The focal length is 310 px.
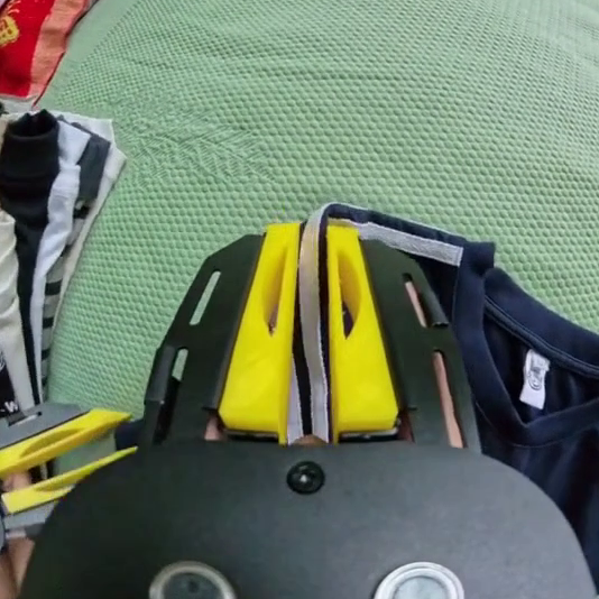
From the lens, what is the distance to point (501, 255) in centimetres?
20.2

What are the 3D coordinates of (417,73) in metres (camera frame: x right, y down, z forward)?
(0.102, -0.189, 0.209)

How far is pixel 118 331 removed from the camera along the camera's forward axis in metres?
0.255

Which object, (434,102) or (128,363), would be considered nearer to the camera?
(434,102)

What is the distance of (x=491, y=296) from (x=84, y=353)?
35.1 centimetres

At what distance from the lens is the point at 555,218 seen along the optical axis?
193 mm

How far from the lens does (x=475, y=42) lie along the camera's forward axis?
0.201m

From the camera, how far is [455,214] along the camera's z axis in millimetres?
207

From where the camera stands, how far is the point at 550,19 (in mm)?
187

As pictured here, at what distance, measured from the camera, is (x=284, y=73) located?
22.9 cm

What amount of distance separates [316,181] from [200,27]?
0.782 ft

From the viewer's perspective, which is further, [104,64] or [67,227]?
[104,64]

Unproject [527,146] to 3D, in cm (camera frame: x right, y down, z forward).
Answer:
(19.0, -11.9, 19.5)

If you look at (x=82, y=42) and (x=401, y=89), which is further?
(x=82, y=42)

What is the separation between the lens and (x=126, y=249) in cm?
25.2

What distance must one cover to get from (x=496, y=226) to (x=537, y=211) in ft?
0.137

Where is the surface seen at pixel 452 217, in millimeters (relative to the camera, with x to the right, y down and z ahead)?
(113, -58, 208)

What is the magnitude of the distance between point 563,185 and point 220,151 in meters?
0.294

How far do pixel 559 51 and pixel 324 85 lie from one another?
10.59 inches

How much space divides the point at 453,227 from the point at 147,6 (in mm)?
464

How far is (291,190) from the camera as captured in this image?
0.227 meters
